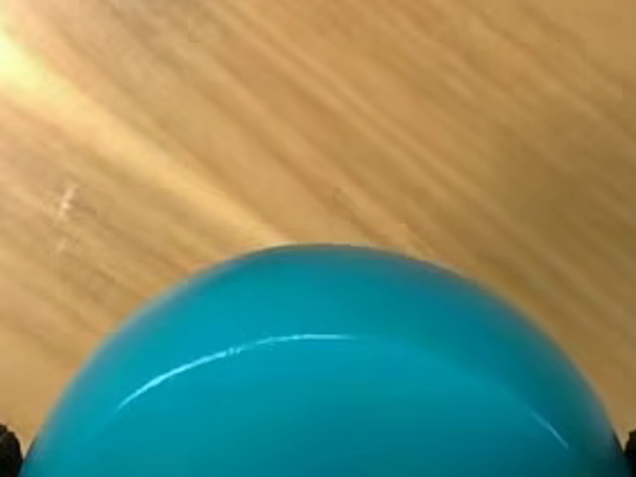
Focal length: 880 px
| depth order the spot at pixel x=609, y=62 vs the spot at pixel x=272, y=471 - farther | The spot at pixel x=609, y=62 |
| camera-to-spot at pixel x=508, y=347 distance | 8.4 centimeters |
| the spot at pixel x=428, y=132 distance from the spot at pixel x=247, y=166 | 4.3 centimeters |
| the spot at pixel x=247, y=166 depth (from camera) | 20.5 centimeters |
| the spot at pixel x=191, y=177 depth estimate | 20.5 centimeters |
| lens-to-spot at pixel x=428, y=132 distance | 20.4 centimeters |
